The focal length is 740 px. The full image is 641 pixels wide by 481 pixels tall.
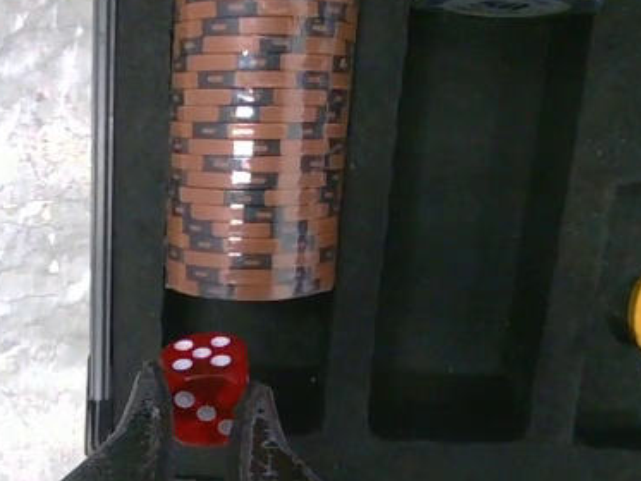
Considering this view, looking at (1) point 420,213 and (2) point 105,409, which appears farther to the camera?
(1) point 420,213

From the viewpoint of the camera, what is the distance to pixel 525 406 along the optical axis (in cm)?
19.1

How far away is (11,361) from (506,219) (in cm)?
15.2

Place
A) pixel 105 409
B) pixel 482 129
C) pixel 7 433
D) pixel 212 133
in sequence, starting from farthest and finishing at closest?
pixel 7 433, pixel 482 129, pixel 105 409, pixel 212 133

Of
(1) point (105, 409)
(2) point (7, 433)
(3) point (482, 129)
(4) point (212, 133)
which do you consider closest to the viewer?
(4) point (212, 133)

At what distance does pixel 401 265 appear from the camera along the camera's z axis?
199 millimetres

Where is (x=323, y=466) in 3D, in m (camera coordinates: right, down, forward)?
(0.001, 0.057, 0.183)

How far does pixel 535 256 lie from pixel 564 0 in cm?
6.1

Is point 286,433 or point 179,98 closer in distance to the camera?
point 179,98

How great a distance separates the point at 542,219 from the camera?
18.9 cm

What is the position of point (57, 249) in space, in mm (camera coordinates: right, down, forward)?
(-79, 3, 217)

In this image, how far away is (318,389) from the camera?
186 millimetres

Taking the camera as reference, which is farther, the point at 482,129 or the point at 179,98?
the point at 482,129

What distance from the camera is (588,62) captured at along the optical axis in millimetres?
175

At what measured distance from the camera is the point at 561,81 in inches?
7.32

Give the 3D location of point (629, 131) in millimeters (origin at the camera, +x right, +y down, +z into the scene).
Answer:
(70, -24, 179)

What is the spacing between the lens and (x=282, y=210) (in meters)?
0.156

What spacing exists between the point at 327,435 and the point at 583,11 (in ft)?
0.371

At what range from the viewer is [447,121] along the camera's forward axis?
19.4cm

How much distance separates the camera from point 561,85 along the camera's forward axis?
0.610ft

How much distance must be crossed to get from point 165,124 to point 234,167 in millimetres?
23

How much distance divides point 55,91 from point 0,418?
0.103m

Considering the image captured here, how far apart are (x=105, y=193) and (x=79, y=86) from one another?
6.0 cm
